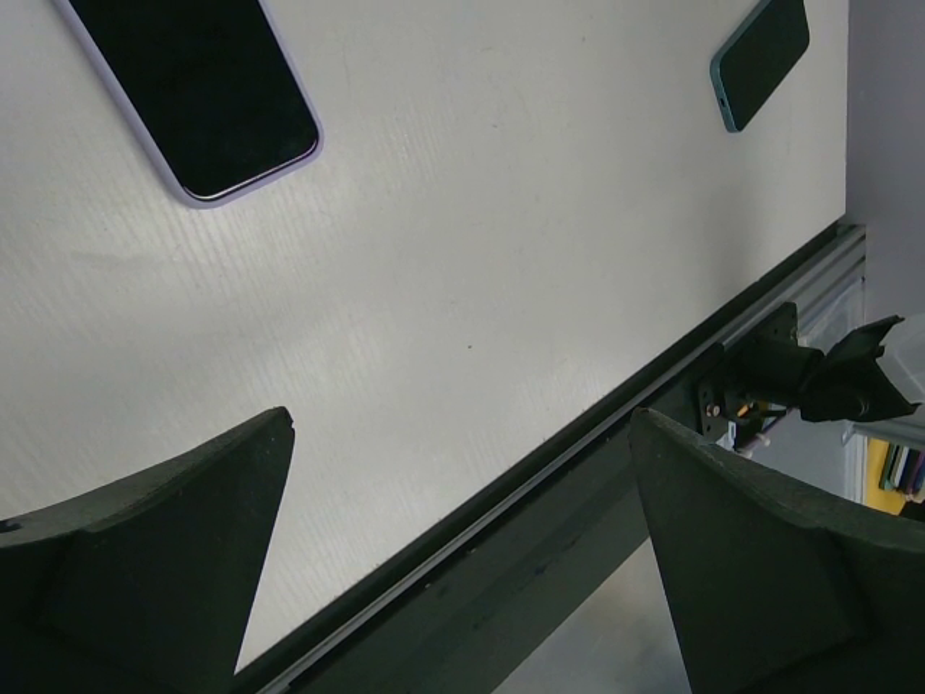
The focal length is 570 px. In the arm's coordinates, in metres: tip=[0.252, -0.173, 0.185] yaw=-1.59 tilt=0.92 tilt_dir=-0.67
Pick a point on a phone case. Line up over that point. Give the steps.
Phone case: at (149, 143)
Spot straight below the gripper: (249, 338)
Error right in the picture ≈ -0.038 m
Error up in the picture ≈ 0.087 m
Picture right, in the arm's axes = (cos(yaw), sin(yaw)) = (cos(-1.59), sin(-1.59)) = (-0.019, -1.000)
Picture up, in the arm's axes = (-sin(yaw), cos(yaw)) = (1.000, -0.019)
Move = error right × picture right + error up × picture up = -0.038 × (-0.019, -1.000) + 0.087 × (1.000, -0.019) = (0.088, 0.036) m
Target = tip + move = (0.252, -0.173) + (0.088, 0.036) = (0.340, -0.137) m
Distance to move = √(0.088² + 0.036²) = 0.095 m
Lined up to begin with (within 0.02 m)? 0.095 ≥ 0.02, so no
